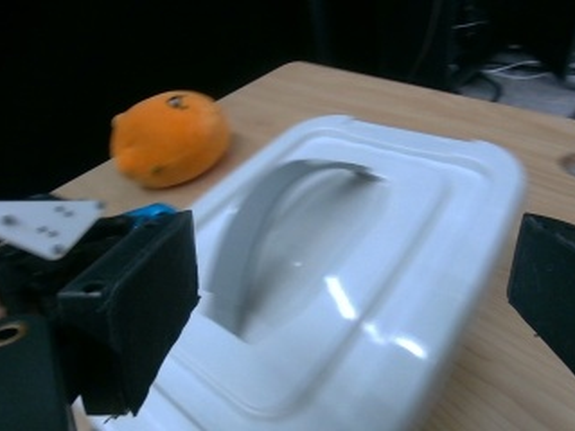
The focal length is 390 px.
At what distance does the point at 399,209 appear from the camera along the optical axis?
0.21 m

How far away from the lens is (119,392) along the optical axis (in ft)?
0.22

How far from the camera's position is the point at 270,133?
22.66 inches

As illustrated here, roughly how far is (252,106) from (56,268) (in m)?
0.43

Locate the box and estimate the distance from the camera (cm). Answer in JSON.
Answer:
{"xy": [302, 250], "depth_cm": 20.2}

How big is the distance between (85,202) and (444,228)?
26.5 cm

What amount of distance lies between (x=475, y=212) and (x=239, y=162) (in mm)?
376

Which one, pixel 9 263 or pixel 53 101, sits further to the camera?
pixel 53 101

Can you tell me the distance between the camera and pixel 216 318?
7.27 inches

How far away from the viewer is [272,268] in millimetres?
194

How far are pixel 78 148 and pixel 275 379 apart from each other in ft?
3.28

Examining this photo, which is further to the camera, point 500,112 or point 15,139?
point 15,139

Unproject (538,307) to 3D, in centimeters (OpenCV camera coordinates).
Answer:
(5.6, 2.1, 8.3)

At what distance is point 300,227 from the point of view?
20.8 cm

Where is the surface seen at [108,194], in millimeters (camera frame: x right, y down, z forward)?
(-239, -28, 542)

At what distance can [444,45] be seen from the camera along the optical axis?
1519mm

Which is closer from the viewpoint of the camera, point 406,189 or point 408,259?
point 408,259

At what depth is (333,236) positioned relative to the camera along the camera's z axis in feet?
0.68
